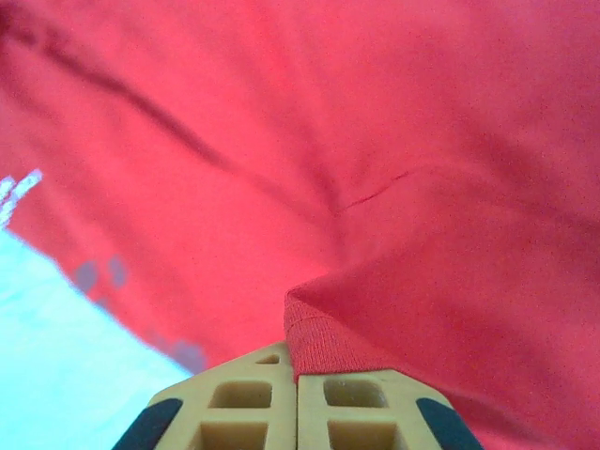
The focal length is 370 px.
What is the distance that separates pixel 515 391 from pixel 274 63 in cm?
17.1

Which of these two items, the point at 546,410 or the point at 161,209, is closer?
the point at 546,410

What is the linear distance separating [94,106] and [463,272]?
0.699ft

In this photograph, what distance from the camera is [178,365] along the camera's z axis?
18.9cm

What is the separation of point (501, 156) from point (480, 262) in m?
0.042

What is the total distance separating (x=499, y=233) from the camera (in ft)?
0.465

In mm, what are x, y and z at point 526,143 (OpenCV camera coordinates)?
(86, -31, 140)

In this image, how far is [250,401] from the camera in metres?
0.074

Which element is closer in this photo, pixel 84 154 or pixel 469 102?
pixel 469 102

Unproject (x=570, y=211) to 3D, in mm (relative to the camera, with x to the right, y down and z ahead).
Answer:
(99, -5, 134)

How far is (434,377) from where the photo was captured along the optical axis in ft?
0.481

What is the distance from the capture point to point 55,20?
0.214m

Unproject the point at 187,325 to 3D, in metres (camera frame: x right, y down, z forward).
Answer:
(-0.057, 0.051, 0.188)

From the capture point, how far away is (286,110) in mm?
169

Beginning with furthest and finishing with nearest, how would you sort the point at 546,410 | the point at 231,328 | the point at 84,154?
the point at 84,154, the point at 231,328, the point at 546,410

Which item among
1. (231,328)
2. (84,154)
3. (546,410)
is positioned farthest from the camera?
(84,154)

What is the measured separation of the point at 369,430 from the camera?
0.060 meters

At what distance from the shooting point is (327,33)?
0.159 metres

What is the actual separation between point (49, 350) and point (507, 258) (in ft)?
0.899

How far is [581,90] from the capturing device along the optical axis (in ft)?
0.437

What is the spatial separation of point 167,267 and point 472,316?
14.6 centimetres

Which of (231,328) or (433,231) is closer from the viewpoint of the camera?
(433,231)

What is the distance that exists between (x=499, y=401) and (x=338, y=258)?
8.2 cm
